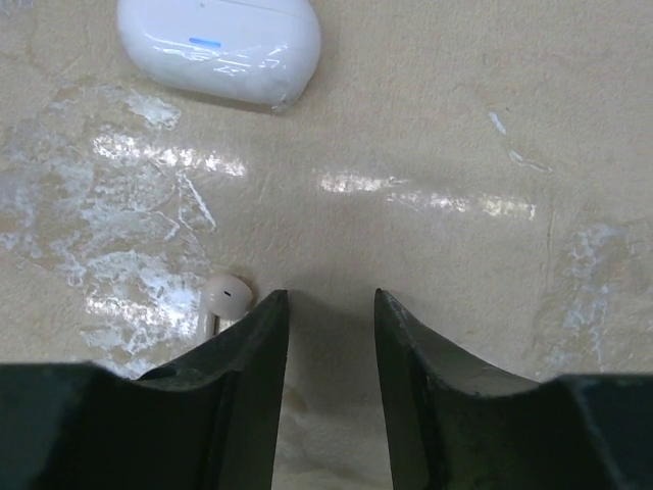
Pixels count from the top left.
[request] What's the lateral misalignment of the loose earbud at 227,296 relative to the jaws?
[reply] Probably 4.0 centimeters to the left.
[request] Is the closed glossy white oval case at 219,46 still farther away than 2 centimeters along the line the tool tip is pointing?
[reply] yep
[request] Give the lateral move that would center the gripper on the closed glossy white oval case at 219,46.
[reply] Around 3.4 centimeters to the left.
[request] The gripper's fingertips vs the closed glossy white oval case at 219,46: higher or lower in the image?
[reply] In the image, the gripper's fingertips appear lower than the closed glossy white oval case at 219,46.
